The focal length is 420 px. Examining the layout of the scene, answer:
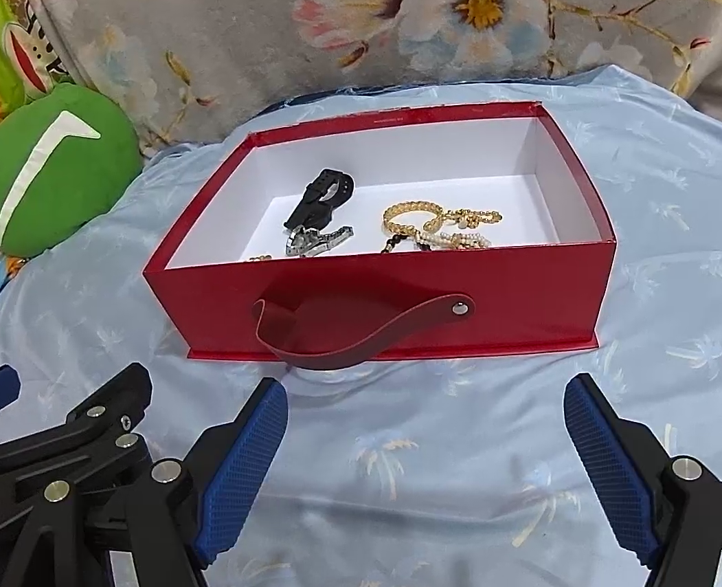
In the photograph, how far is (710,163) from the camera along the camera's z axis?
391mm

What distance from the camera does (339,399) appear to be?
0.937ft

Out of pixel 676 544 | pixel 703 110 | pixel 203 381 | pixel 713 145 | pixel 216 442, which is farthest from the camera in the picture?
pixel 703 110

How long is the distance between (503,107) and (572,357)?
0.269 metres

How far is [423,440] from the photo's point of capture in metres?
0.250

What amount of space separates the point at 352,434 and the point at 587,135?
17.49 inches

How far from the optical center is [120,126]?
65.7 centimetres

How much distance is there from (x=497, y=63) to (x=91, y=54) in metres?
0.700

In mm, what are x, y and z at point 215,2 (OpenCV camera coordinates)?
(-230, -411, 487)

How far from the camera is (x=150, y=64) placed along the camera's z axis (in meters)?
0.572

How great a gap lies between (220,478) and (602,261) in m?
0.227

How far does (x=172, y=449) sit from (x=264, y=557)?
0.111 meters

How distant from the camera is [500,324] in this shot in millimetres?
268

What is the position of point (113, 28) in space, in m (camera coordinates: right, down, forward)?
(-0.432, -0.420, 0.515)

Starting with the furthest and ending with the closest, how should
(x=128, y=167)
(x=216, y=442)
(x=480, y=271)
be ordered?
(x=128, y=167)
(x=480, y=271)
(x=216, y=442)

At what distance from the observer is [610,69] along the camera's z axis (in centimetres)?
49.1

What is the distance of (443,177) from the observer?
458 mm

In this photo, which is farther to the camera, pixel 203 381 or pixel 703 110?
pixel 703 110

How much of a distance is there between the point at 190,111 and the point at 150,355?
18.83 inches

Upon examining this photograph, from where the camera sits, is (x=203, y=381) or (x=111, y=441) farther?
(x=203, y=381)

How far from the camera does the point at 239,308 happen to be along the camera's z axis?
0.959ft

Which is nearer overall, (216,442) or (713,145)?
(216,442)

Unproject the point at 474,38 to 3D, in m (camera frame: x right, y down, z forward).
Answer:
(0.148, -0.358, 0.504)
